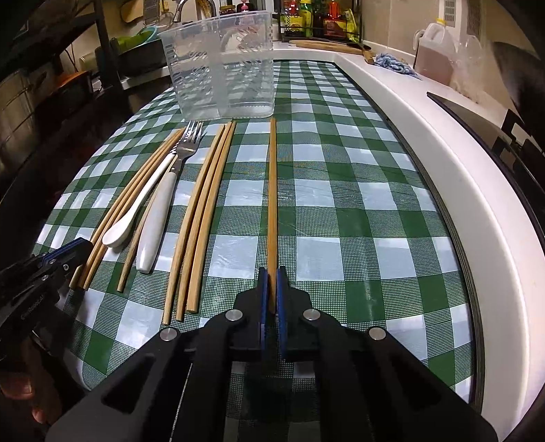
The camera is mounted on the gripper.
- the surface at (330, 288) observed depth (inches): 5
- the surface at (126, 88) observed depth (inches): 22
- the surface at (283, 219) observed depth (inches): 6
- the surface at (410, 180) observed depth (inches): 7
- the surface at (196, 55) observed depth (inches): 8
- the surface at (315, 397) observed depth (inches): 3
